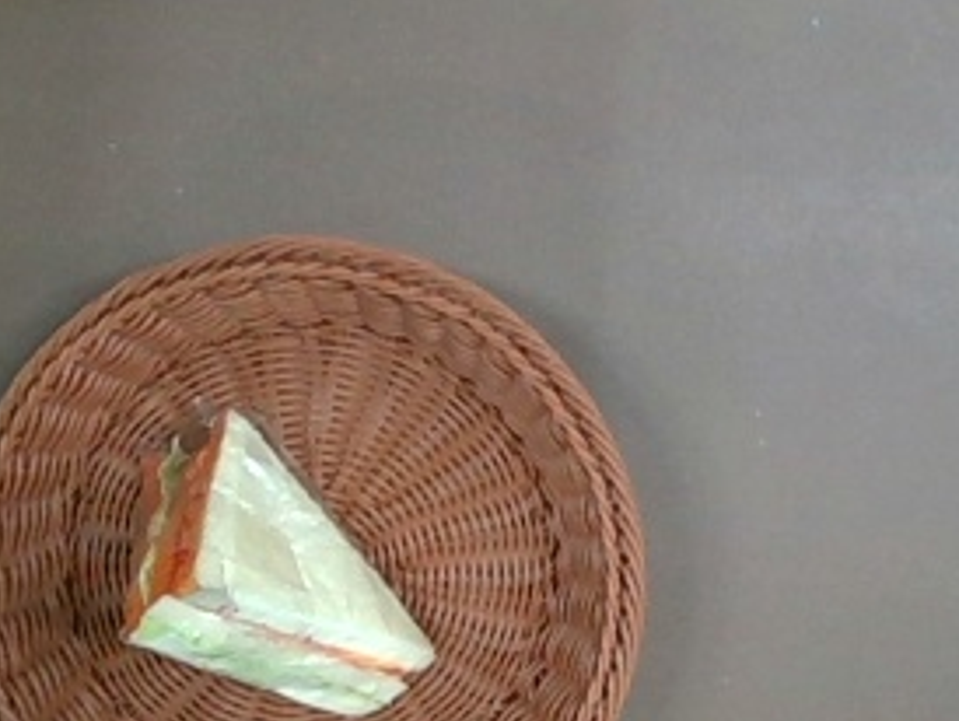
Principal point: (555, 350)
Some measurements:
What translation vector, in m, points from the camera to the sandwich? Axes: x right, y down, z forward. (-0.114, 0.089, 0.512)
